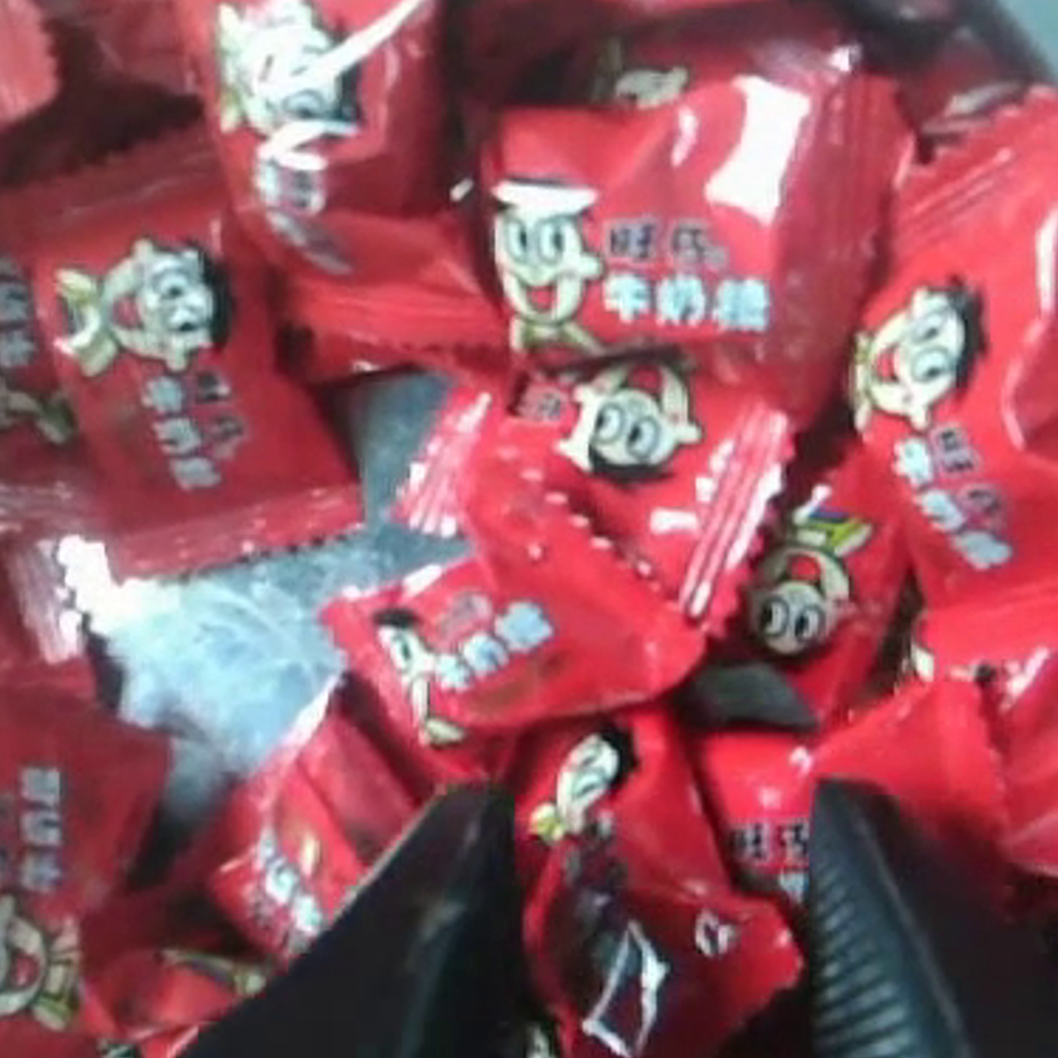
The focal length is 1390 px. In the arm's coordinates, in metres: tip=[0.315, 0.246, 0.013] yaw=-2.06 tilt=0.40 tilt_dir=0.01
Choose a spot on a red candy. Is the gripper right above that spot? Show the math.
Red candy: at (1053, 533)
Going straight down, the gripper lands at: (678, 856)
Error right in the picture ≈ 0.032 m
Error up in the picture ≈ 0.031 m
Picture right, in the arm's axes = (cos(yaw), sin(yaw)) = (cos(-2.06), sin(-2.06)) = (-0.470, -0.883)
Picture up, in the arm's axes = (-sin(yaw), cos(yaw)) = (0.883, -0.470)
Move = error right * picture right + error up * picture up = 0.032 * (-0.470, -0.883) + 0.031 * (0.883, -0.470) = (0.012, -0.043) m
Goal = tip + move = (0.315, 0.246) + (0.012, -0.043) = (0.327, 0.203) m
Length of the move = sqrt(0.012^2 + (-0.043)^2) = 0.045 m
Lined up (within 0.02 m)? 0.045 >= 0.02, so no
